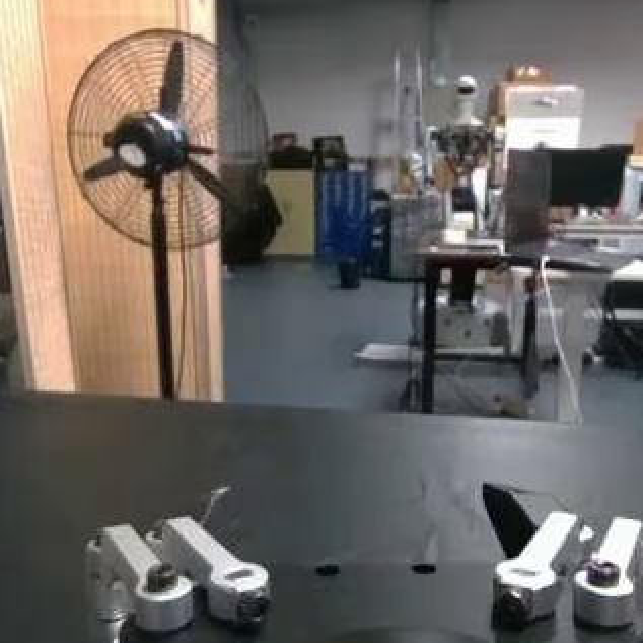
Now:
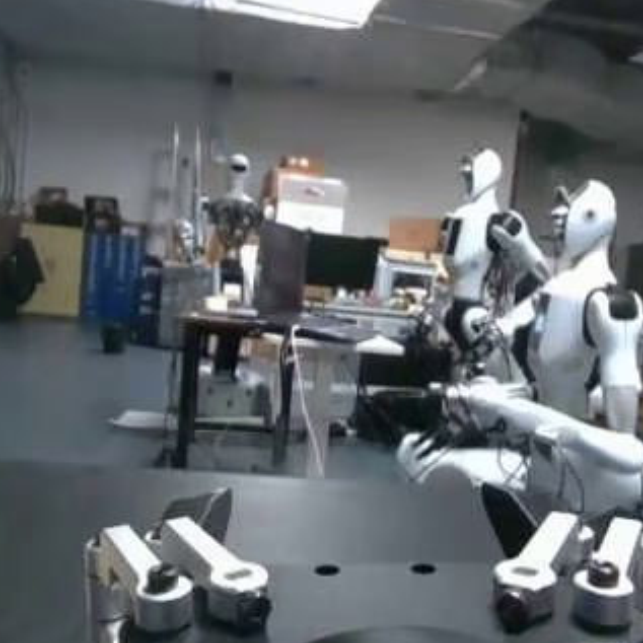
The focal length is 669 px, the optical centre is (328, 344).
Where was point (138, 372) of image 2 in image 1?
[375, 305]
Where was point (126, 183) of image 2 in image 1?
[350, 120]
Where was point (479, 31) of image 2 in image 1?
out of view
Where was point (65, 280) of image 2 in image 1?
[301, 221]
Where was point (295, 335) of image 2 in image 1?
[544, 267]
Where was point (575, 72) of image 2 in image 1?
out of view
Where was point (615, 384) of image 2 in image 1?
out of view
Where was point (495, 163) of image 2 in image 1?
out of view
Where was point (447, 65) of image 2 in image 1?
out of view
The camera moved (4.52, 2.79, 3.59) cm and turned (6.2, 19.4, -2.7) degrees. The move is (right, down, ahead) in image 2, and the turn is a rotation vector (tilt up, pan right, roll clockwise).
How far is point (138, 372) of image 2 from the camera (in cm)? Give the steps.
Match in image 1: (375, 305)
Lens distortion: small
With the camera's turn undone = (375, 305) rotated by (-6.2, -19.4, 2.7) degrees = (144, 375)
Disparity in x = 144 − 138 = 6 px, too small to triangulate
Depth ≈ 510.3 cm
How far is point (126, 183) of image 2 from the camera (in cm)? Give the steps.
Match in image 1: (350, 120)
Lens distortion: small
With the camera's turn undone = (350, 120) rotated by (-6.2, -19.4, 2.7) degrees = (129, 186)
Disparity in x = 129 − 126 = 3 px, too small to triangulate
Depth ≈ 680.6 cm
